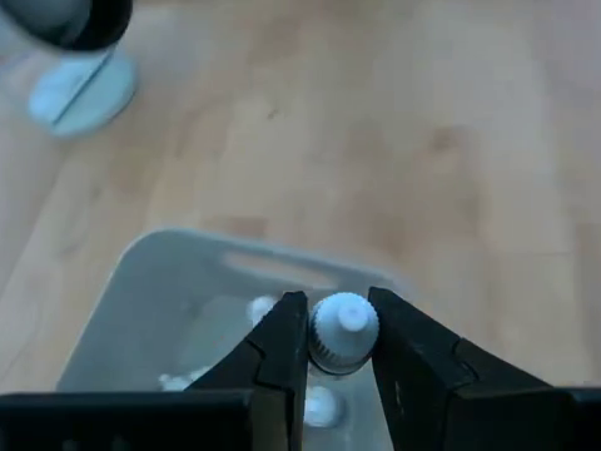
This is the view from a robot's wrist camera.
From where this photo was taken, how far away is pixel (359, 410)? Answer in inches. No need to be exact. Looks like 8 in.
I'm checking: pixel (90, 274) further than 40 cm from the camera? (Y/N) N.
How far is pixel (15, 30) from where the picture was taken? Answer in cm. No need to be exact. Approximately 24 cm.
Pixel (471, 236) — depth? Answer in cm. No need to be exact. 25 cm from the camera.
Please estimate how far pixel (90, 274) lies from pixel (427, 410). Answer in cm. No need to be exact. Around 28 cm, point to point.
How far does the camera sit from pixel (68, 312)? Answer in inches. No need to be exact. The camera is 11 in from pixel (68, 312).
